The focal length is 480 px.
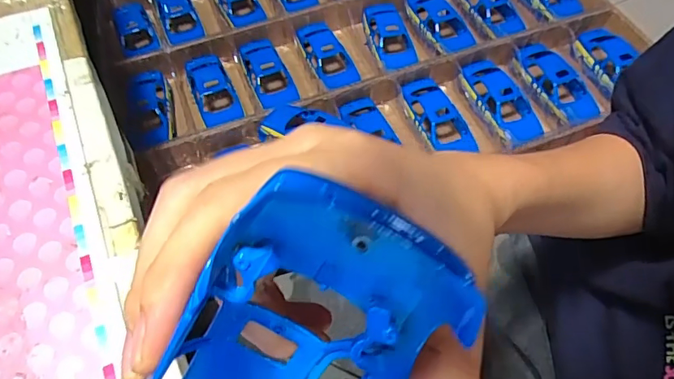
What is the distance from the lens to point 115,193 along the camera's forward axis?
0.270 meters

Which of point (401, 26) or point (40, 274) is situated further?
point (401, 26)

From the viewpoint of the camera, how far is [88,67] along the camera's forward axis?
32.3 cm

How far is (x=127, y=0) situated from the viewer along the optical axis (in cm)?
67.0

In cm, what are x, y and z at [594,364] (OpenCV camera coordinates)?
(19.6, 13.3, 36.8)

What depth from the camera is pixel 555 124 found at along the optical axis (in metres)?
0.574

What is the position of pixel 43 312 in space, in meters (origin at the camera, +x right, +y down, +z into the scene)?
(-0.141, 0.059, 0.232)

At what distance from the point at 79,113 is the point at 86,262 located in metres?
0.106

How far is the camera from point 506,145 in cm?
54.6

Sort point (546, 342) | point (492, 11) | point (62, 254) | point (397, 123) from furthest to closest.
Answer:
point (492, 11)
point (397, 123)
point (546, 342)
point (62, 254)

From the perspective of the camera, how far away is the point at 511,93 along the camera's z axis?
21.99 inches

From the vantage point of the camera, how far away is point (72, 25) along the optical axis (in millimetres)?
346

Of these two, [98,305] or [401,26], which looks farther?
[401,26]

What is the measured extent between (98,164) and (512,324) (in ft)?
1.064

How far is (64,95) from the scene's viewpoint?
0.308m

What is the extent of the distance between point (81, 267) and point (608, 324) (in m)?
0.362

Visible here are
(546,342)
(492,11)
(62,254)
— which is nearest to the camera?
(62,254)

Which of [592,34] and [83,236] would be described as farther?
[592,34]

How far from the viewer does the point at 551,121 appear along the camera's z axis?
0.581m

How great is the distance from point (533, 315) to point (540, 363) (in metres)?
0.036

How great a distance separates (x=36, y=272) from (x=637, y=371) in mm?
390

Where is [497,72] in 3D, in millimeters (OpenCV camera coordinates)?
(192, -140, 580)

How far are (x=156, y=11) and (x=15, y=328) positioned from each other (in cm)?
55.5
